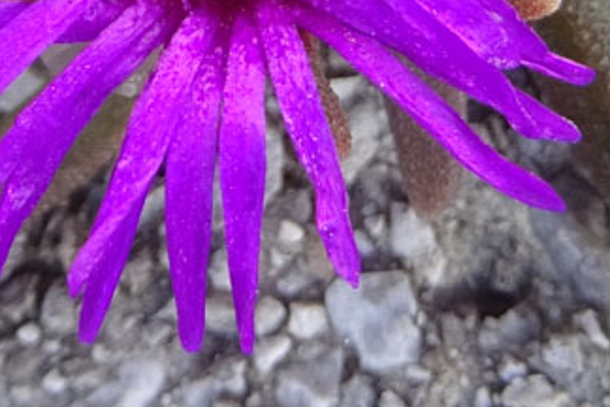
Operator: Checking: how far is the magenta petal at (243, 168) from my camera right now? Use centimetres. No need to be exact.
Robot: About 10 cm from the camera.
